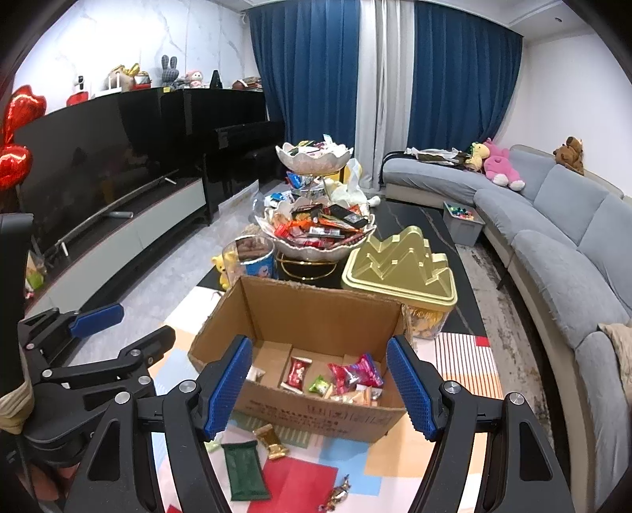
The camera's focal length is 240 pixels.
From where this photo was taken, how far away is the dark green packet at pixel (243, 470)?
Approximately 230 millimeters.

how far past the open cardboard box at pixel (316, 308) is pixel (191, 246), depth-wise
Approximately 1174 millimeters.

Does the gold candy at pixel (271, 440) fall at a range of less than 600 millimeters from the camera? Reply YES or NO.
YES.

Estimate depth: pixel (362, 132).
Approximately 2193 millimeters.

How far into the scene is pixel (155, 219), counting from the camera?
Approximately 1185 millimeters.

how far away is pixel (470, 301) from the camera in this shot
Approximately 516 millimeters.

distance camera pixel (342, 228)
Approximately 523 millimeters.

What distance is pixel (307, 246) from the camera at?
Approximately 533 millimeters.

